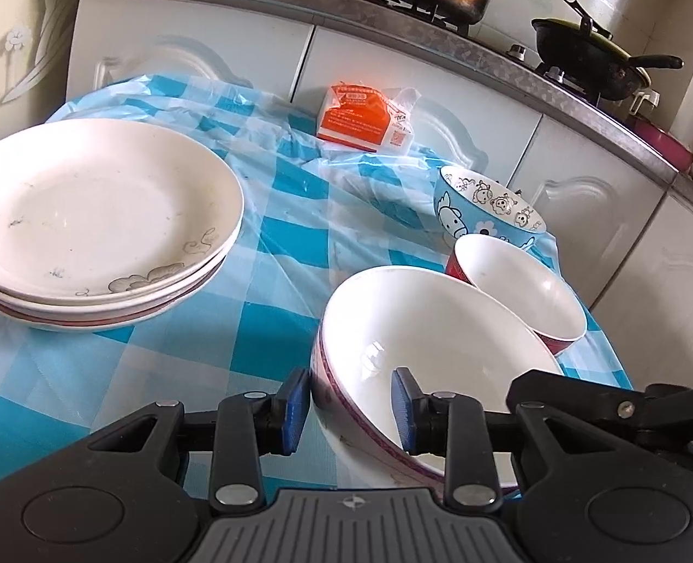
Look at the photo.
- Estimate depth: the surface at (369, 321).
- roughly 18.4 cm
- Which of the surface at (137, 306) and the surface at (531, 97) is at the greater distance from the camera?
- the surface at (531, 97)
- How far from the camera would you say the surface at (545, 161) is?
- roughly 64.1 cm
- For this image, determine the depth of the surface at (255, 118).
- roughly 50.3 cm
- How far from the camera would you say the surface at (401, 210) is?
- roughly 41.6 cm
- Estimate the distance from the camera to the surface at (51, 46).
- roughly 47.0 cm
